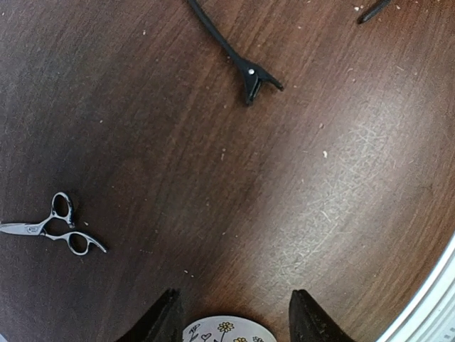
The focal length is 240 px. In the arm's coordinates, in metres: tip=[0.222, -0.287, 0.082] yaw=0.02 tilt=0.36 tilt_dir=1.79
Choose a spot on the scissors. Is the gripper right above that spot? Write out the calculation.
Scissors: pixel (32, 229)
Going straight down, the gripper lands at: (243, 245)
Error right in the picture ≈ -0.206 m
Error up in the picture ≈ -0.005 m, ignoring height (the point only appears above the landing spot because of the viewpoint)
Picture right, in the arm's axes = (cos(yaw), sin(yaw)) = (cos(0.02), sin(0.02)) = (1.000, 0.020)
Picture up, in the arm's axes = (-sin(yaw), cos(yaw)) = (-0.020, 1.000)
Move = error right × picture right + error up × picture up = -0.206 × (1.000, 0.020) + (-0.005) × (-0.020, 1.000) = (-0.206, -0.009) m
New position = tip + move = (0.222, -0.287) + (-0.206, -0.009) = (0.016, -0.296) m
Length of the move = √((-0.206)² + (-0.009)²) = 0.206 m
Lined up (within 0.02 m)? 0.206 ≥ 0.02, so no
